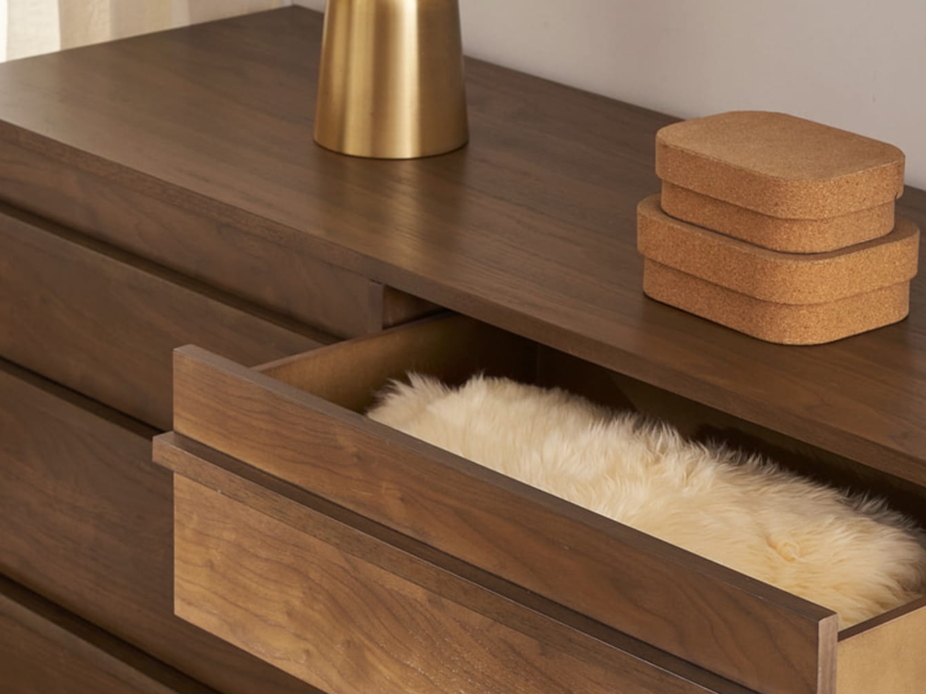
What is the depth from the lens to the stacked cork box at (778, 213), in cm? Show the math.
Edge pixels: (635, 231), (918, 231)
Physical span parallel to the image plane ≈ 23.3 cm
Apparent span = 918 - 635 = 283 px
Focal length ≈ 4130 px
Distance from the camera = focal length · physical span / apparent span = 4130 · 23.3 / 283 = 340.0 cm
